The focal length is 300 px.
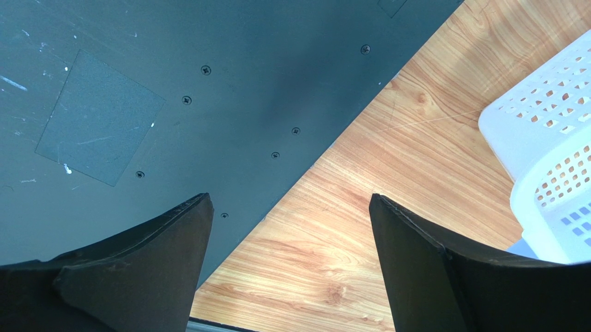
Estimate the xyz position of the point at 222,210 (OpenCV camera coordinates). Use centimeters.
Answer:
(-5.5, 3.6, 23.7)

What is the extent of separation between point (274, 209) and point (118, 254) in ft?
0.747

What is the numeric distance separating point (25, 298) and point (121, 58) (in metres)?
0.155

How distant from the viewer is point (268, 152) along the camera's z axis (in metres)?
0.214

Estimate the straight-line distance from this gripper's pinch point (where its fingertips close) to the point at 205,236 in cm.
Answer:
4.4

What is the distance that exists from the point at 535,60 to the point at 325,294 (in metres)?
0.336

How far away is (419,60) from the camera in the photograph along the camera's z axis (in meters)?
0.236

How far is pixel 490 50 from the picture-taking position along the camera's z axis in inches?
9.39

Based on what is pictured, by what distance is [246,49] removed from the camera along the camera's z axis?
0.574 ft

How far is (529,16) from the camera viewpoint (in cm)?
22.8

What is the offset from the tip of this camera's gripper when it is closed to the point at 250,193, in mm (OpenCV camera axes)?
(-32, 5, 82)

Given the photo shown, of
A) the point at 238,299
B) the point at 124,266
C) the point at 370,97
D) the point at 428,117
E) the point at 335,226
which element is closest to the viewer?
the point at 124,266

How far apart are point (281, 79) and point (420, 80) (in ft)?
0.421

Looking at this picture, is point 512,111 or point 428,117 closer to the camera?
point 512,111

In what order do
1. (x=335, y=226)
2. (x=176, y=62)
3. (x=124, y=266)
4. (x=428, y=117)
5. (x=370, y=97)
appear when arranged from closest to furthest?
(x=124, y=266) → (x=176, y=62) → (x=370, y=97) → (x=428, y=117) → (x=335, y=226)

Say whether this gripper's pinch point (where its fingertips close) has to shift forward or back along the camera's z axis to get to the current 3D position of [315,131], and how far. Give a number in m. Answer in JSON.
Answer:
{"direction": "forward", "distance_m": 0.060}

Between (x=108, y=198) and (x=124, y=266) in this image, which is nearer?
(x=124, y=266)

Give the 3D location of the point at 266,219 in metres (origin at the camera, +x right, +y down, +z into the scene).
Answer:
(-0.026, 0.056, 0.306)

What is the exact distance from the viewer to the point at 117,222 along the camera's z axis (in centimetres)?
23.1

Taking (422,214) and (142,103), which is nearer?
(142,103)

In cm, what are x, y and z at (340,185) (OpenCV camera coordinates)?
(4.8, 2.0, 29.4)

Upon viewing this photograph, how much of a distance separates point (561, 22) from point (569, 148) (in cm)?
13.5

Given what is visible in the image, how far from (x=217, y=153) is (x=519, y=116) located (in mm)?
222

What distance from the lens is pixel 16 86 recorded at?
17.1 centimetres

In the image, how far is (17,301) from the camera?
49mm

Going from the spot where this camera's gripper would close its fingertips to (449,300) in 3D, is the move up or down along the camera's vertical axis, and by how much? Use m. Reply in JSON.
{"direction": "down", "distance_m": 0.017}

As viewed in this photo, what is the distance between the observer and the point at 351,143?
269 millimetres
